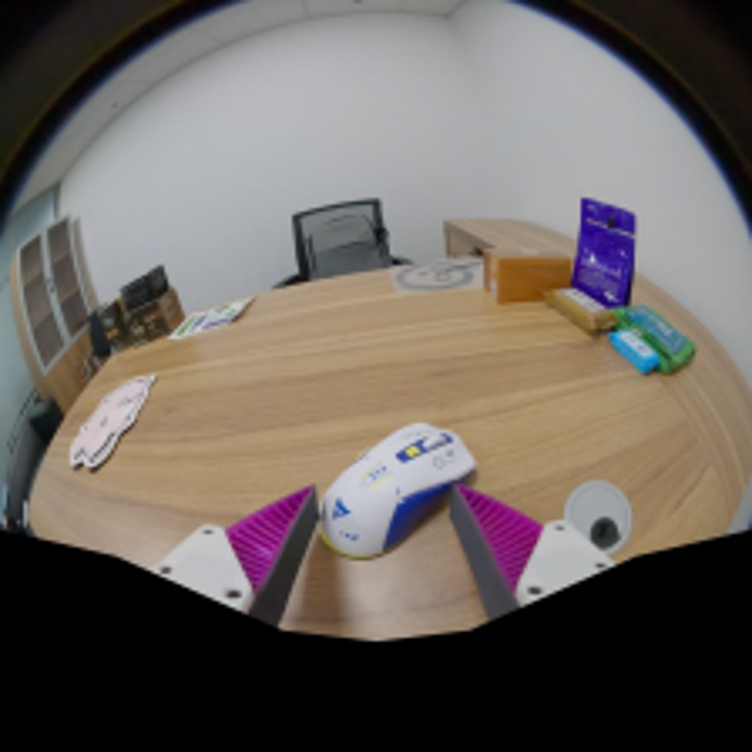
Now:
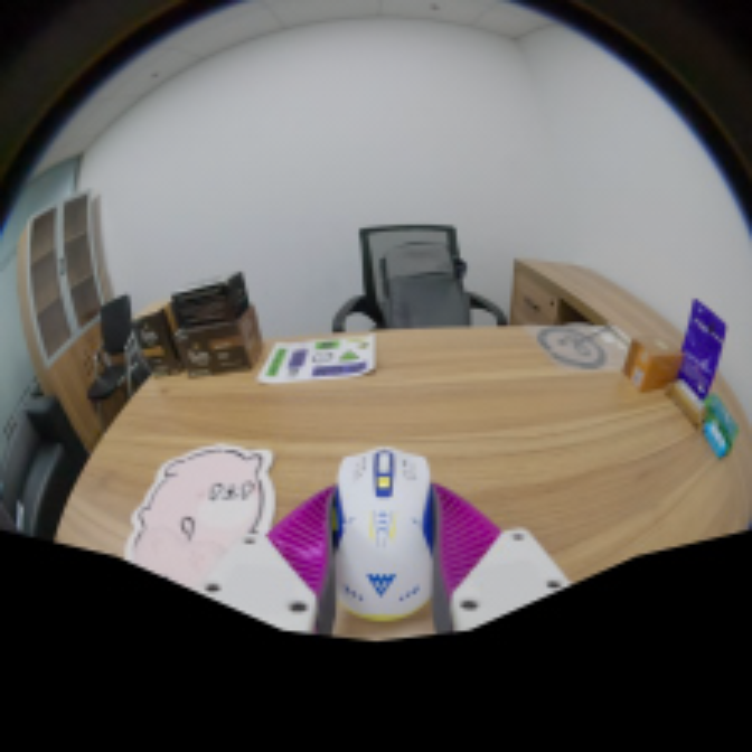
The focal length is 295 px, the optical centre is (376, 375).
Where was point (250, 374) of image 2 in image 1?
[167, 336]
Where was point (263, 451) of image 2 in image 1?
[152, 375]
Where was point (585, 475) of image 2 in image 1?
[357, 368]
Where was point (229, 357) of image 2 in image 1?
[155, 326]
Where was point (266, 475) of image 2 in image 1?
[148, 387]
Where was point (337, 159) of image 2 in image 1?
[275, 156]
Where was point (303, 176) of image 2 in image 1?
[247, 176]
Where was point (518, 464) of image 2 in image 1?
[295, 362]
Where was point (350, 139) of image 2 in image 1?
[285, 136]
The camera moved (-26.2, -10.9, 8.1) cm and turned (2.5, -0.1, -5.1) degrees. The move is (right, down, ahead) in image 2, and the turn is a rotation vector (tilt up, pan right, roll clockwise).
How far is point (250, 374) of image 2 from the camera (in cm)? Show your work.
Match in image 1: (167, 336)
Lens distortion: too large to triangulate
Depth ≈ 49.6 cm
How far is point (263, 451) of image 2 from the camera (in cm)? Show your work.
Match in image 1: (152, 375)
Lens distortion: too large to triangulate
Depth ≈ 33.5 cm
